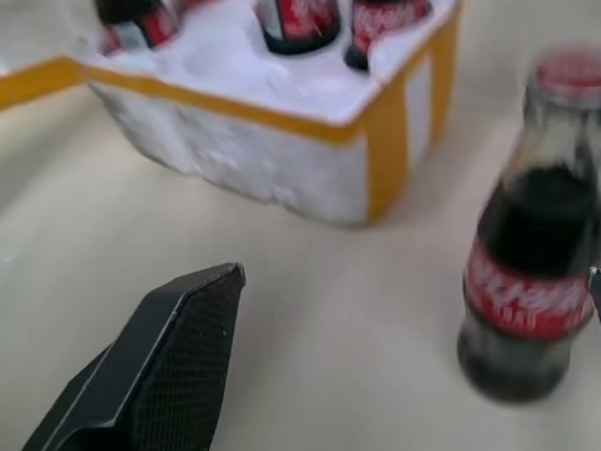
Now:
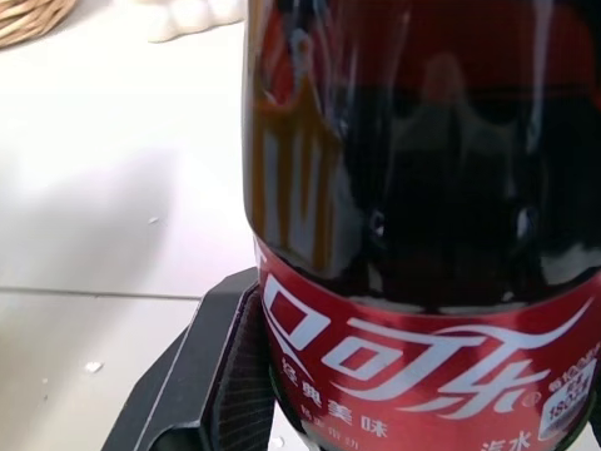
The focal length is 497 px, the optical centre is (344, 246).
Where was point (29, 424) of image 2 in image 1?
[462, 154]
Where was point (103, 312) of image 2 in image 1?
[483, 121]
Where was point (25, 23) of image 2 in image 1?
out of view
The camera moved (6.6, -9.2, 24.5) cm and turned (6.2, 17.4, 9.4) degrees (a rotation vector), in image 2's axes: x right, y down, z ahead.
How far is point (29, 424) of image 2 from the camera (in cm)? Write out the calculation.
Match in image 1: (462, 154)
Lens distortion: too large to triangulate
Depth ≈ 16.1 cm
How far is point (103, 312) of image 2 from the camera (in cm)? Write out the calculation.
Match in image 1: (483, 121)
Lens distortion: small
Corrected for the turn = (483, 121) rotated by (-6.2, -17.4, -9.4) degrees = (311, 172)
Parallax in x = 311 - 103 = 208 px
Pixels from centre = 311 - 344 = -33 px
Depth = (focal length · move right - pixels from centre · move ahead) / parallax = (497 · 6.6 - (-33) · 24.5) / 208 = (3280.2 - (-808.5)) / 208 = 4088.7 / 208 = 19.7 cm
